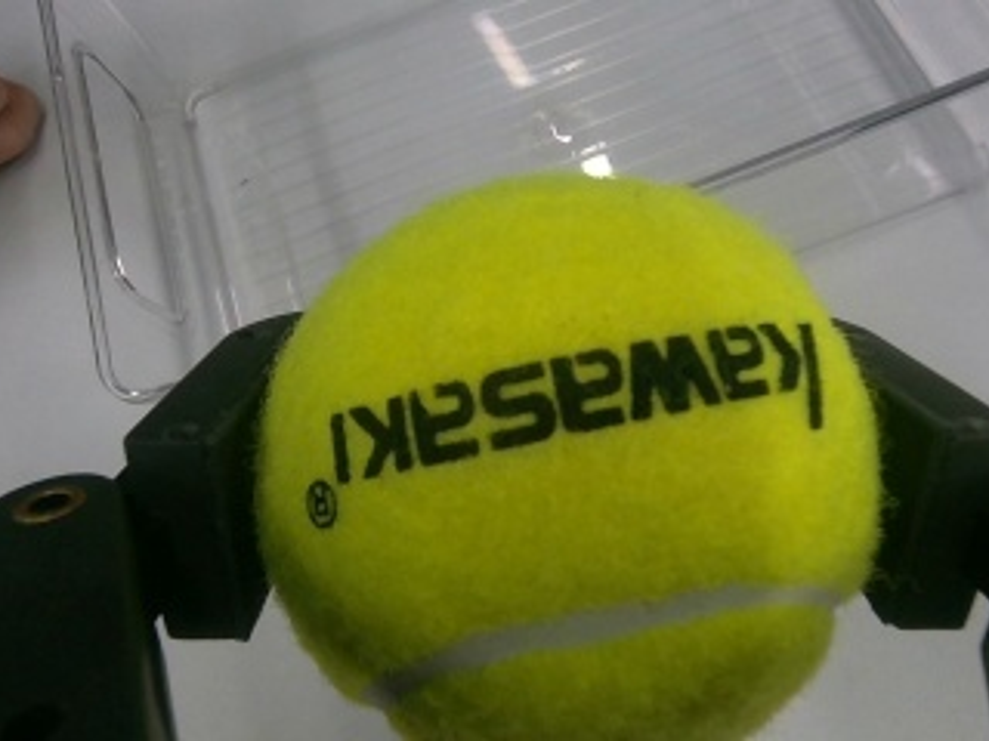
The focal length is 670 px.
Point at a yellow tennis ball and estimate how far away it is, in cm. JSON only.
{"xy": [570, 486], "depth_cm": 5.9}
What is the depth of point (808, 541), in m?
0.06
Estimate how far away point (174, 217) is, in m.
0.25
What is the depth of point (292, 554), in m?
0.07
